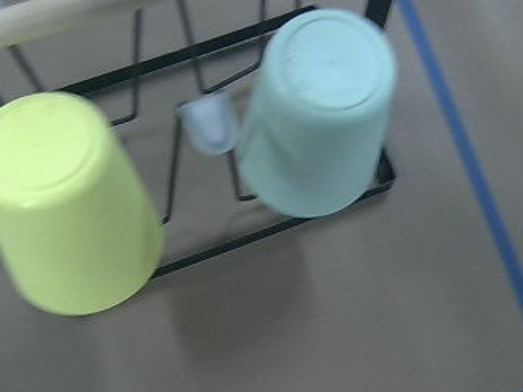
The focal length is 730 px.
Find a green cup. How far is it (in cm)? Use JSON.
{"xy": [321, 108], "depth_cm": 30.8}
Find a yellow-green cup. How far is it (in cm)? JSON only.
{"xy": [63, 203], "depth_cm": 29.4}
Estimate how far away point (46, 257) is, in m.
0.314
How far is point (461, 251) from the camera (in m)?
0.478
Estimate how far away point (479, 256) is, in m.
0.478
